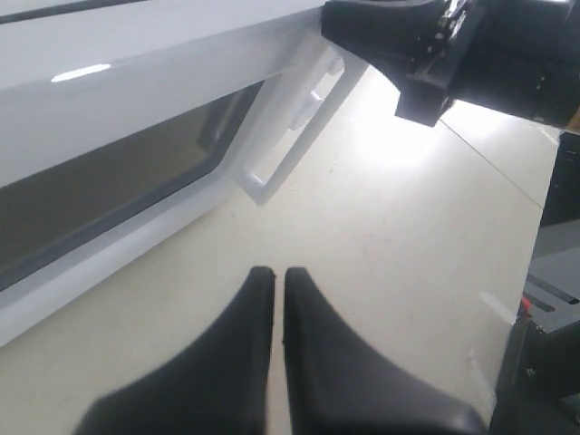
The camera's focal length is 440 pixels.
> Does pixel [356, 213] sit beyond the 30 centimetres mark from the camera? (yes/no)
yes
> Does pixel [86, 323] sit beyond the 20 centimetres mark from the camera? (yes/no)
yes
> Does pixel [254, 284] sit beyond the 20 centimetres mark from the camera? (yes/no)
no
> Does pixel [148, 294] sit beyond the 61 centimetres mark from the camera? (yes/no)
no
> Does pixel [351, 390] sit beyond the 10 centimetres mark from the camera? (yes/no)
no
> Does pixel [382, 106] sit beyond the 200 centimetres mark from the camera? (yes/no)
no
